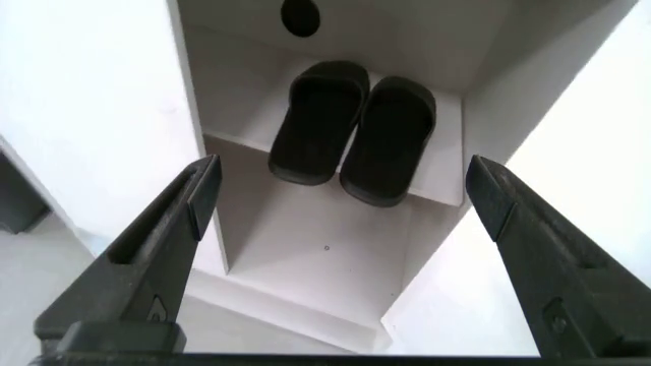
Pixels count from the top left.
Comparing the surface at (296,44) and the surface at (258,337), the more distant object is the surface at (258,337).
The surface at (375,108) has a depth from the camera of 15.9 inches.
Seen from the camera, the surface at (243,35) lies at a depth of 20.6 inches.
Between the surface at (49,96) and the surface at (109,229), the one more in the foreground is the surface at (49,96).
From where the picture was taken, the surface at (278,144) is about 14.5 inches away.
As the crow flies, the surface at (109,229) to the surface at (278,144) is 10.2 inches.
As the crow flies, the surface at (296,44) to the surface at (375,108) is 7.4 inches.
